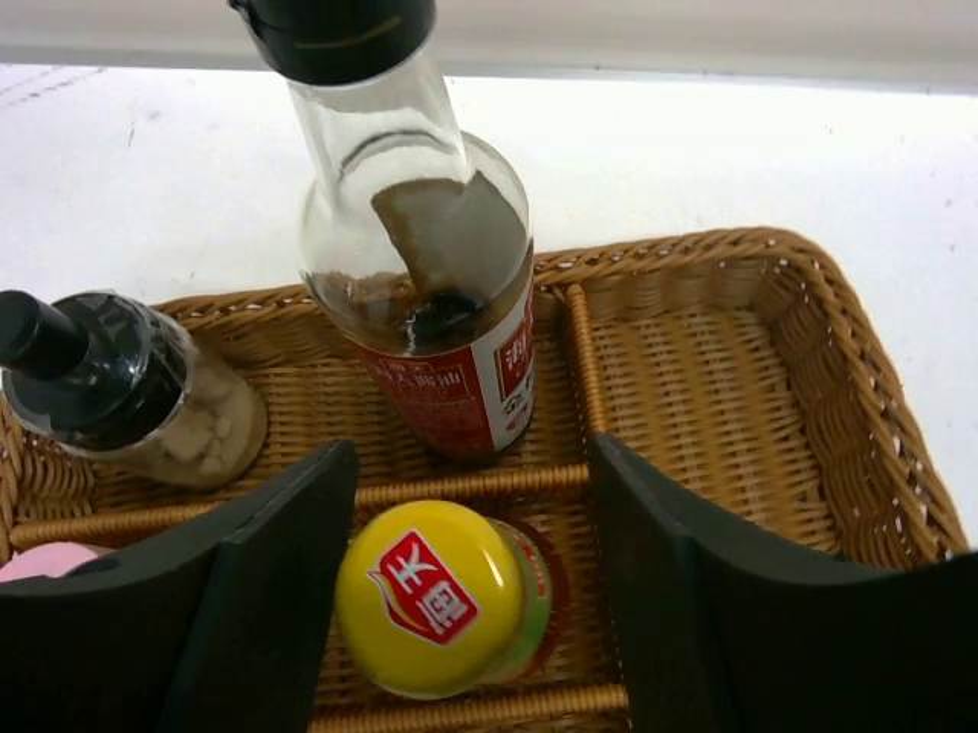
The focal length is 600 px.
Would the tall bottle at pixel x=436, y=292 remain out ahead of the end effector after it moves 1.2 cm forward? Yes.
